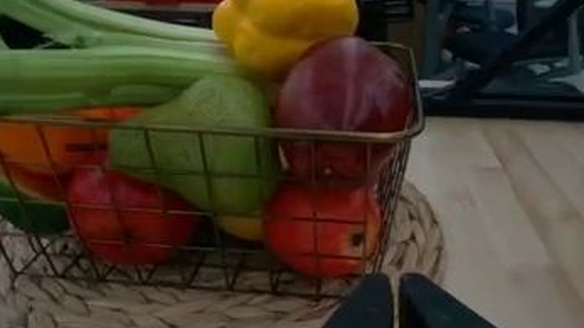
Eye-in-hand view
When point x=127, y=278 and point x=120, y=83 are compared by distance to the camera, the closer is point x=120, y=83.
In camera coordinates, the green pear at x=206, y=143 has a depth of 0.300 m.
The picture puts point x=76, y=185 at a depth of 0.338 m.
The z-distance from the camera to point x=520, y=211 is 0.475 m.
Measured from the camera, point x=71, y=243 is 0.404 m away.
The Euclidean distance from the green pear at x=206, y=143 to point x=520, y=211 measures 0.312 m.
